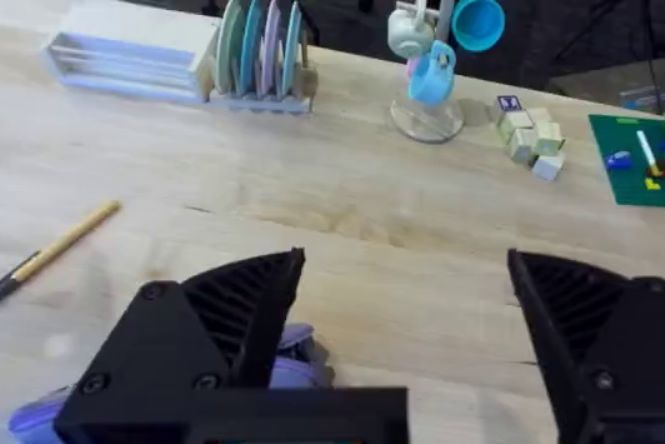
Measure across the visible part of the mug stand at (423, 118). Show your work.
Real span ≈ 9.9 cm
Edge pixels: (390, 114), (462, 124)
Span in the image = √((462 - 390)² + (124 - 114)²) = 73 px
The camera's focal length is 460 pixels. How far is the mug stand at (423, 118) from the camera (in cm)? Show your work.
Depth = focal length × real span / span in the image = 460 × 9.9 / 73 = 62.4 cm
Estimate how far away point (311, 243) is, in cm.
50.4
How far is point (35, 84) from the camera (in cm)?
57.5
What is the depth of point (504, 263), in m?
0.52
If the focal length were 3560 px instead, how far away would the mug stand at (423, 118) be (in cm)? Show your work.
Depth = focal length × real span / span in the image = 3560 × 9.9 / 73 = 482.8 cm
